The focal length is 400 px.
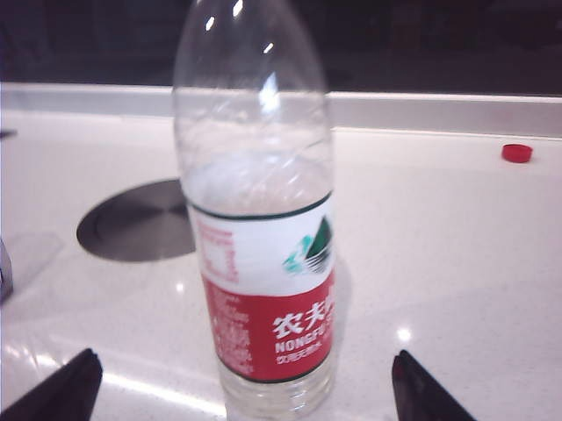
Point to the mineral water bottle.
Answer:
(259, 254)

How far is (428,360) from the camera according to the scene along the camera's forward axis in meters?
0.243

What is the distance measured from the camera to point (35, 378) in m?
0.240

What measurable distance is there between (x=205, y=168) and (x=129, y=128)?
607 mm

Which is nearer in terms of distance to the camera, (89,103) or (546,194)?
(546,194)

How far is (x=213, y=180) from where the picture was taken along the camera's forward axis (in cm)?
15.0

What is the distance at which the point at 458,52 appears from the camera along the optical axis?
0.568 metres

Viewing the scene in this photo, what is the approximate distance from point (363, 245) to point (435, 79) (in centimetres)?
36.2

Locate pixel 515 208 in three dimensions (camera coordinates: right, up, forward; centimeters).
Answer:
(22.8, 0.1, 40.0)

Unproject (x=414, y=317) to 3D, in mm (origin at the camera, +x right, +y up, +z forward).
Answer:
(88, -75, 274)

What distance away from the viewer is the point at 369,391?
226 mm

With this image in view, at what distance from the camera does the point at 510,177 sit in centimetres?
46.1

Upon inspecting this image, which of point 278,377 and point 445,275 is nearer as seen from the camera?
point 278,377

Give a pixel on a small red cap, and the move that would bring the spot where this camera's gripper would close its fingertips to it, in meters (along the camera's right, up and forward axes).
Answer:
[517,153], offset (0.294, 0.105, 0.399)

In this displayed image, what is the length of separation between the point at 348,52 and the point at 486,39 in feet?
0.623

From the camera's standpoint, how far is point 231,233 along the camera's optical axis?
0.498 feet

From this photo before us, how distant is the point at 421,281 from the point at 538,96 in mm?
406

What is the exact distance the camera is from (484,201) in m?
0.415

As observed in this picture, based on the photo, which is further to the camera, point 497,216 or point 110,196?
point 110,196
